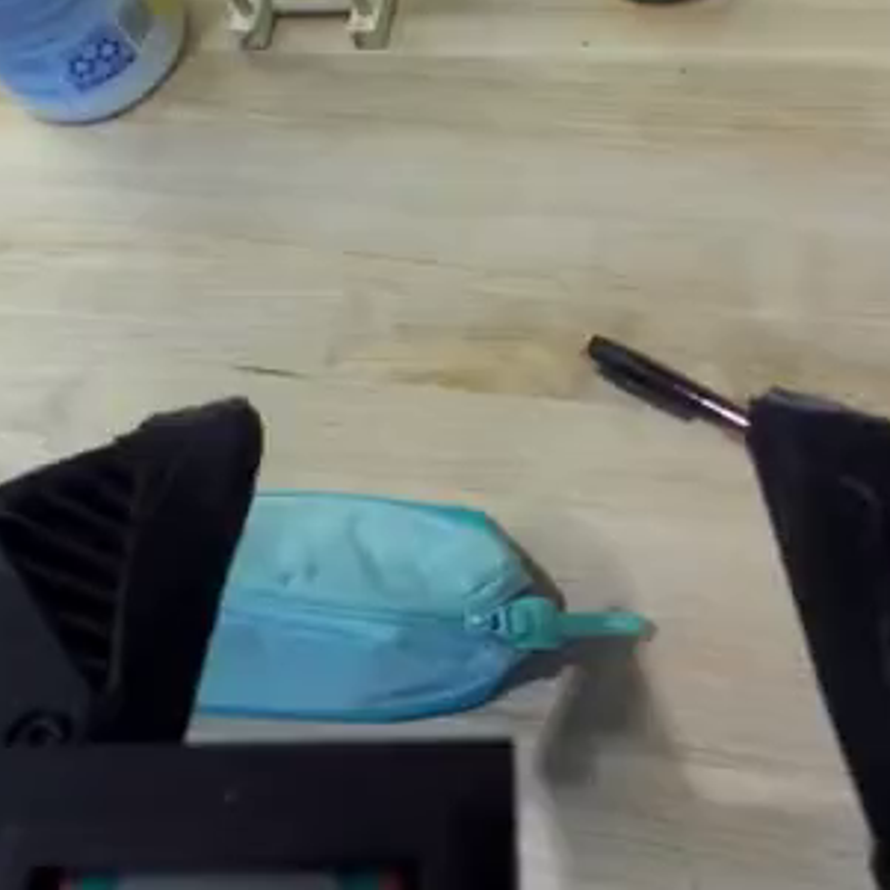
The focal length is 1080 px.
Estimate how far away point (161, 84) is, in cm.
59.6
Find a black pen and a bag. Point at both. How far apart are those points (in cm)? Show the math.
Black pen: pixel (634, 371), depth ≈ 45.9 cm
Bag: pixel (382, 622), depth ≈ 35.9 cm
Gap across the image ≈ 12.6 cm
Depth gap = 45.9 - 35.9 = 10.0 cm
Total distance = √(gap across the image² + depth gap²) = √(12.6² + 10.0²) = 16.1 cm
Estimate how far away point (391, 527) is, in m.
0.405
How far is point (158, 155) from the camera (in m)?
0.575
